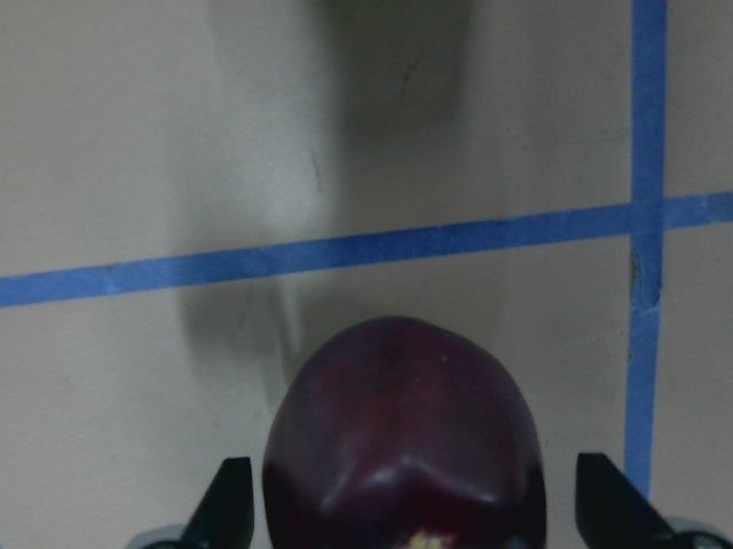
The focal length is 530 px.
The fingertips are 2.5 cm off the tabletop.
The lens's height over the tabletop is 16.0 cm.
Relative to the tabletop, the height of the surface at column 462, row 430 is 4.4 cm.
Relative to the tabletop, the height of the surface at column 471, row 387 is 2.9 cm.
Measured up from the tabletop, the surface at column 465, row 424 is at 4.3 cm.
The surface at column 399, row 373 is 3.3 cm above the tabletop.
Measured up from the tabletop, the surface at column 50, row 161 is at 0.0 cm.
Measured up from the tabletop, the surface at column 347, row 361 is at 2.4 cm.
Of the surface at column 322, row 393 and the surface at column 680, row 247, the surface at column 322, row 393 is higher.
